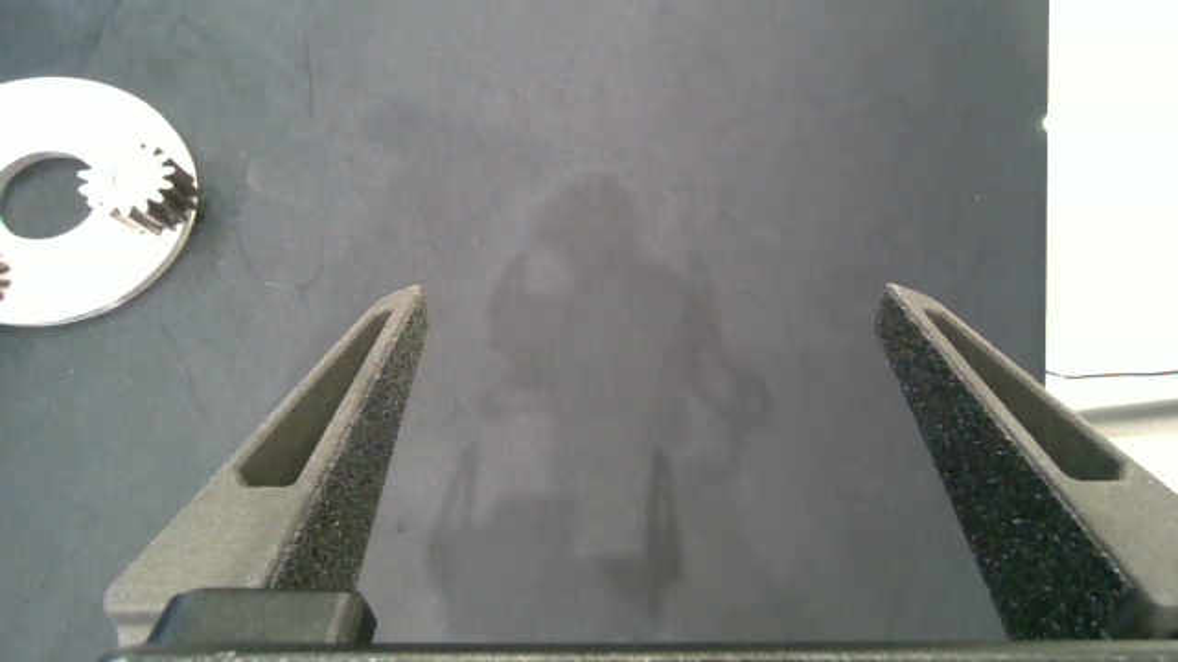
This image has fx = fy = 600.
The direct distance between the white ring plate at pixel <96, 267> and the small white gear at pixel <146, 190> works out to 52 mm.
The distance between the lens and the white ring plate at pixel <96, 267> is 305 mm.
